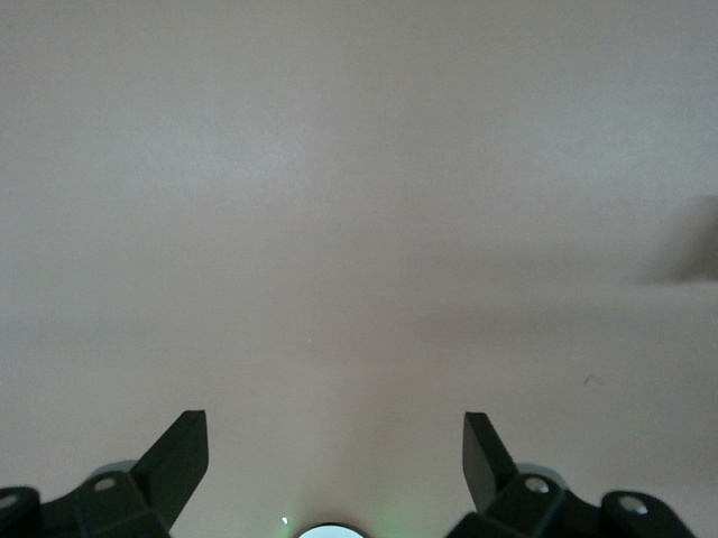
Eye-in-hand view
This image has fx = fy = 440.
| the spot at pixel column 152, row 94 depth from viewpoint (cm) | 59.1 |
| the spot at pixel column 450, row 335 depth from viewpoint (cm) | 64.0 |
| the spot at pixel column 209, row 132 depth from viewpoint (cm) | 59.8 |
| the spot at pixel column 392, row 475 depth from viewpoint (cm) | 68.4 |
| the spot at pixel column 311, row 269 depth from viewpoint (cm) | 62.9 |
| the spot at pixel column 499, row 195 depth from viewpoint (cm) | 60.1 |
